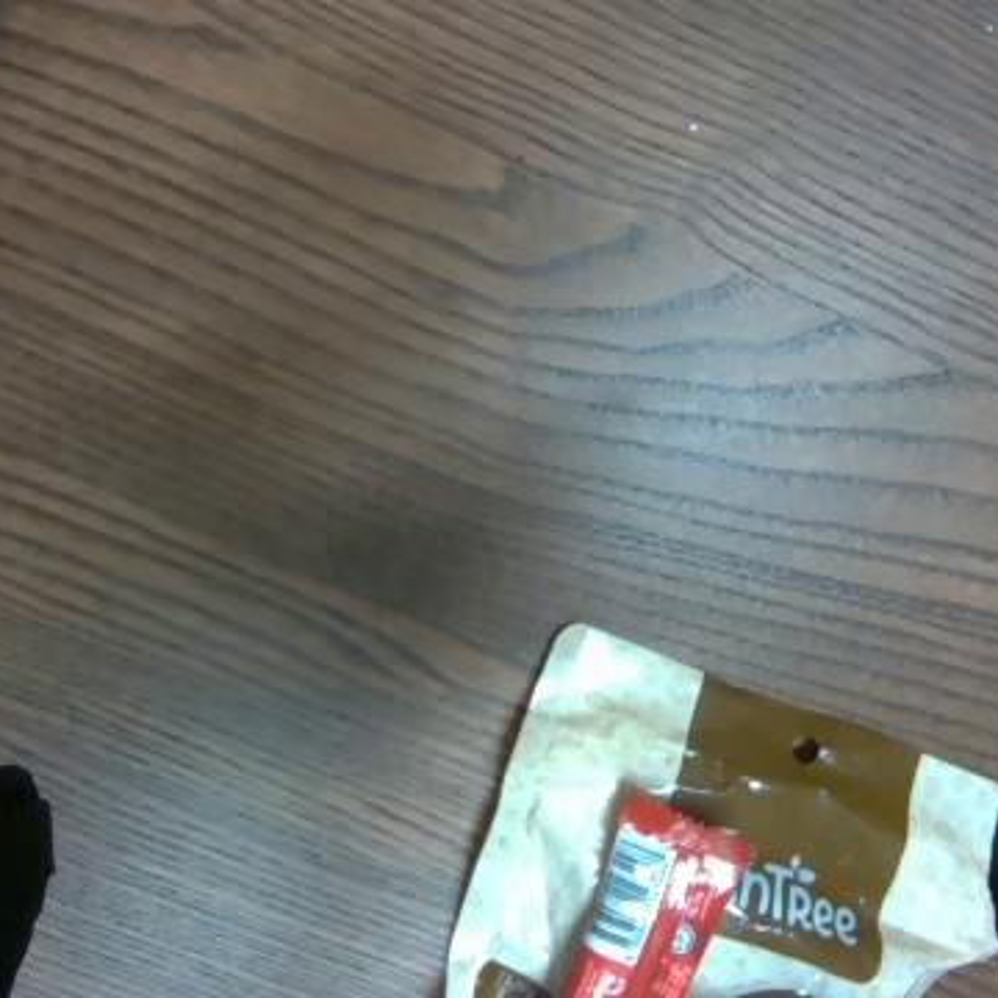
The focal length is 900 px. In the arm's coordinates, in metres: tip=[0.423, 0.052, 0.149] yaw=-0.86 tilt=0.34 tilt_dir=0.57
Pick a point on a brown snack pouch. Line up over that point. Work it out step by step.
Brown snack pouch: at (858, 913)
Where the gripper would land: (476, 554)
Error right in the picture ~ 0.105 m
Error up in the picture ~ -0.098 m
Picture right, in the arm's axes = (cos(yaw), sin(yaw)) = (cos(-0.86), sin(-0.86)) = (0.652, -0.758)
Picture up, in the arm's axes = (-sin(yaw), cos(yaw)) = (0.758, 0.652)
Move = error right * picture right + error up * picture up = 0.105 * (0.652, -0.758) + (-0.098) * (0.758, 0.652) = (-0.006, -0.143) m
Target = tip + move = (0.423, 0.052) + (-0.006, -0.143) = (0.417, -0.091) m
Length of the move = sqrt((-0.006)**2 + (-0.143)**2) = 0.143 m
Lined up to begin with (within 0.02 m)? 0.143 >= 0.02, so no
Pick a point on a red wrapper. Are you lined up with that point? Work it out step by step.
Red wrapper: at (675, 871)
Where the gripper would land: (476, 554)
Error right in the picture ~ 0.050 m
Error up in the picture ~ -0.077 m
Picture right, in the arm's axes = (cos(yaw), sin(yaw)) = (cos(-0.86), sin(-0.86)) = (0.652, -0.758)
Picture up, in the arm's axes = (-sin(yaw), cos(yaw)) = (0.758, 0.652)
Move = error right * picture right + error up * picture up = 0.050 * (0.652, -0.758) + (-0.077) * (0.758, 0.652) = (-0.026, -0.088) m
Target = tip + move = (0.423, 0.052) + (-0.026, -0.088) = (0.397, -0.036) m
Length of the move = sqrt((-0.026)**2 + (-0.088)**2) = 0.092 m
Lined up (within 0.02 m)? 0.092 >= 0.02, so no
